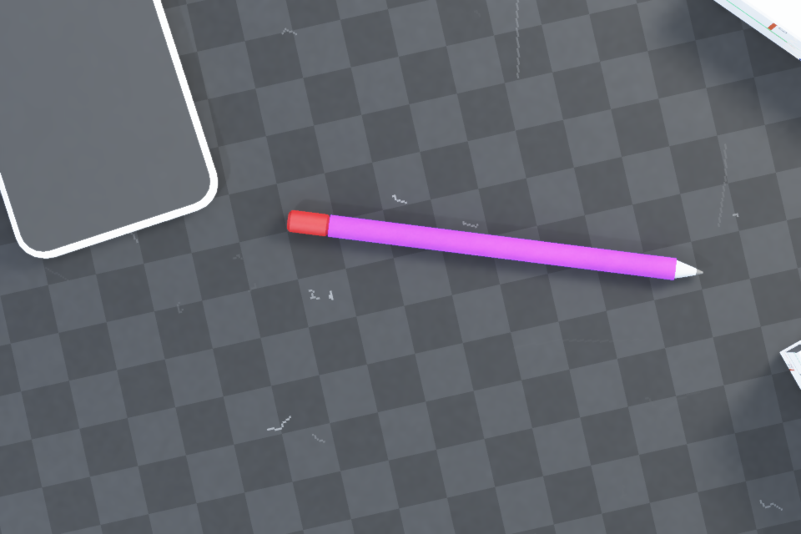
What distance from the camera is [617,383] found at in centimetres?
79.0

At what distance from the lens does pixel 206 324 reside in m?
0.79

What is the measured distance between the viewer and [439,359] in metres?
0.79

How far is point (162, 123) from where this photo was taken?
0.78 m

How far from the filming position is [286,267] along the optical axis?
79.1 centimetres

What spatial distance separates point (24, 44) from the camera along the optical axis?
0.79 metres

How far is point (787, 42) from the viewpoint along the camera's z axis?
2.561ft

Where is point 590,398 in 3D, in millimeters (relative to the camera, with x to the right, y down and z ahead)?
(67, 46, 790)

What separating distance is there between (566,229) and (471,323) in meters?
0.05

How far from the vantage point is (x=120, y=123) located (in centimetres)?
78.5

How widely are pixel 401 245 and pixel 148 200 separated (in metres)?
0.09

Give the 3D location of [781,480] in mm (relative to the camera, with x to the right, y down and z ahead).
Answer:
(134, 75, 789)

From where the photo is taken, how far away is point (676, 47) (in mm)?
793

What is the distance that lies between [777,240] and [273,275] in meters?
0.18

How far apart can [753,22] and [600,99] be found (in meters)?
0.06

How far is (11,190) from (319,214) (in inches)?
4.25

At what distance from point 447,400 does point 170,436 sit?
0.10m

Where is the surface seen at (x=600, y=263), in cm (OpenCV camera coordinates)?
(7.0, -0.1, 78.3)
